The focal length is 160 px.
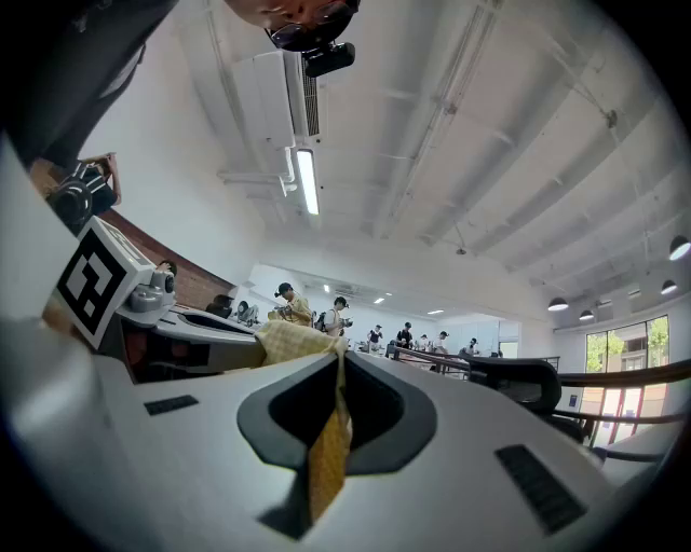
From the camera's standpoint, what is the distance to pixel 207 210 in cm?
210.0

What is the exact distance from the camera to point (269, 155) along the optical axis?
2.08 metres

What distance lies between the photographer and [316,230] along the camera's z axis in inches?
155.88

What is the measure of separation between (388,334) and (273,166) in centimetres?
543.6

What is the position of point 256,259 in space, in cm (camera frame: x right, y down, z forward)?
(-229.2, -35.4, 378.1)

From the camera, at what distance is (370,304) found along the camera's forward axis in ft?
17.39

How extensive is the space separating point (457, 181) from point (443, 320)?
4.41 m

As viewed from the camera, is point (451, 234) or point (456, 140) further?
point (451, 234)

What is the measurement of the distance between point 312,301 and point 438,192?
4.75 m

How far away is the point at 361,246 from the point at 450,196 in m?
2.22

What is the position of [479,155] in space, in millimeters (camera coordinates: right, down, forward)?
(1973, -1751, 1681)

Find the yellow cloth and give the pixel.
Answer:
(327,458)

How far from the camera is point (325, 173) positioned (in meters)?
2.52

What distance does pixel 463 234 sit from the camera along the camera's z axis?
3327 mm

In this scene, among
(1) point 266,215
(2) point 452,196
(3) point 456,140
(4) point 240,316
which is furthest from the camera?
(1) point 266,215

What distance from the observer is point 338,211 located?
346.5cm

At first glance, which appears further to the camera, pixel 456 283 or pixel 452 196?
pixel 456 283

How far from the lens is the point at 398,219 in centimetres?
311.3
